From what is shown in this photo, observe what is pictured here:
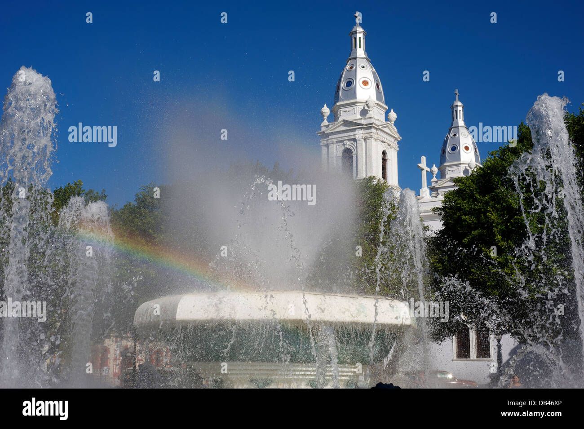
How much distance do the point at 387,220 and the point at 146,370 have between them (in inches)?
630

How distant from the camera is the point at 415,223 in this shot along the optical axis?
68.6 feet

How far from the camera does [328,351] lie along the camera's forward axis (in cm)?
1021

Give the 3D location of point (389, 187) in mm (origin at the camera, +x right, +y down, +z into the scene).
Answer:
(8369, -2347, 52062)

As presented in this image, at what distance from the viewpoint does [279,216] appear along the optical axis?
19.7 m

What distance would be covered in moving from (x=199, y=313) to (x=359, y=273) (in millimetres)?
15948

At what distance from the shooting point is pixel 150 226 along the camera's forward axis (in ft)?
89.7

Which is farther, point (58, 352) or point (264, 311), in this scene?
point (58, 352)

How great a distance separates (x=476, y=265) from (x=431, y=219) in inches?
1375

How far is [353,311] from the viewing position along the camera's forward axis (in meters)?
9.92

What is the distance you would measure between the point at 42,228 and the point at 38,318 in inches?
173

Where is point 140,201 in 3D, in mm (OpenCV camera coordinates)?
(-7526, -669, 30172)

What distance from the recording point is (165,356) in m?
14.0

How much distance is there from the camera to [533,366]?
24656mm

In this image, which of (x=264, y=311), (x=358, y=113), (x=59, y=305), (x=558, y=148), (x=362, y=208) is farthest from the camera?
(x=358, y=113)

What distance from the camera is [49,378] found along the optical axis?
13562mm

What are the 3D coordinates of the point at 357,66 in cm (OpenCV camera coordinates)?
(629, -1426, 5847)

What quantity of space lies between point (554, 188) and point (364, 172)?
4040 cm

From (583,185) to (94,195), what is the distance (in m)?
25.0

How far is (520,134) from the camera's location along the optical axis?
75.5ft

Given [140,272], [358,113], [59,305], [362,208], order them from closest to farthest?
[59,305], [140,272], [362,208], [358,113]

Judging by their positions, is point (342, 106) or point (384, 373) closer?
point (384, 373)

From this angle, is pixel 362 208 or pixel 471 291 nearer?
pixel 471 291
